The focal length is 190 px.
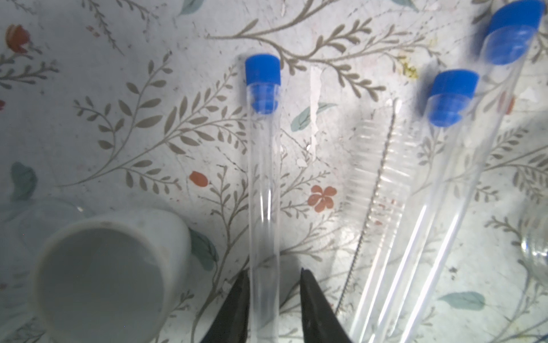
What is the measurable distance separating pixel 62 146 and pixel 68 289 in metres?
0.065

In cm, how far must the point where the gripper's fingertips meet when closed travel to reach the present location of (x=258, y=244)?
1.8

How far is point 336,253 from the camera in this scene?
100 mm

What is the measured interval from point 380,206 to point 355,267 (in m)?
0.033

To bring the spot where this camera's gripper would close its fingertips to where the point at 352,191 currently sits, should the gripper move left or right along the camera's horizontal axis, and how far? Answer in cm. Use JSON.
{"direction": "right", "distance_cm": 4.0}

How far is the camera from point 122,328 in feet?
0.219

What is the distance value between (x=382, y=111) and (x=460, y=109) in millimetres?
30

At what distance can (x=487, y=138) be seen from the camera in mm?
97

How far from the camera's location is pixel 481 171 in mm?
98

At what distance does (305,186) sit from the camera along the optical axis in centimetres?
9.7

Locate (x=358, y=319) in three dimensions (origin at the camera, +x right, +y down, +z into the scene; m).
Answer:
(0.045, 0.075, 0.104)

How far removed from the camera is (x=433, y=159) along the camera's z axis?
0.097 metres

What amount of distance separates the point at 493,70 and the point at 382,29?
0.192 ft

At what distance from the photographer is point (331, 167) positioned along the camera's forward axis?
3.81 inches

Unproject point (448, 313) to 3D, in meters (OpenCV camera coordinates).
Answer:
(0.095, 0.072, 0.104)

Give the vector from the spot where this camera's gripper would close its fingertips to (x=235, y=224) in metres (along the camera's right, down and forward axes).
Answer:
(-0.019, -0.026, 0.004)

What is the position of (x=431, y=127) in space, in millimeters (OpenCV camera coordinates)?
(78, -21, 96)

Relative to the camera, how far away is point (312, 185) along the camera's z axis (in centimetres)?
9.7

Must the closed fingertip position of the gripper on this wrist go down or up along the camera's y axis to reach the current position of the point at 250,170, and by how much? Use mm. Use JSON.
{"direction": "up", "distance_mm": 51}

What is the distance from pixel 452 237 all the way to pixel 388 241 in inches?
1.36

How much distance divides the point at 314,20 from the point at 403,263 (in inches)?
4.85

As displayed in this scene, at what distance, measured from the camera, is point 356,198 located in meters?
0.098
